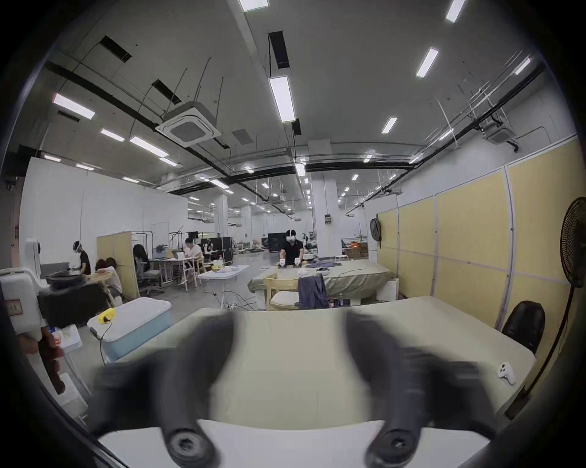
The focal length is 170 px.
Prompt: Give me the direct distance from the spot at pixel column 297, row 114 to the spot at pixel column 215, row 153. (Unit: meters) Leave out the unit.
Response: 4.25

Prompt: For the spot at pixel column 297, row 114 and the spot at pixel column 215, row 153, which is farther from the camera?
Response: spot at pixel column 215, row 153

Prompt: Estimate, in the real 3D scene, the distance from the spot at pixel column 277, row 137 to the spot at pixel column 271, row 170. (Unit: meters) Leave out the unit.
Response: 1.48

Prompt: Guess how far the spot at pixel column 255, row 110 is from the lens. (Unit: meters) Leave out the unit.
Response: 4.67

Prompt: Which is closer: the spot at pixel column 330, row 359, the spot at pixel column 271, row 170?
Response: spot at pixel column 330, row 359

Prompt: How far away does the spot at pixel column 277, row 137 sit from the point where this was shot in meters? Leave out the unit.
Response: 6.45

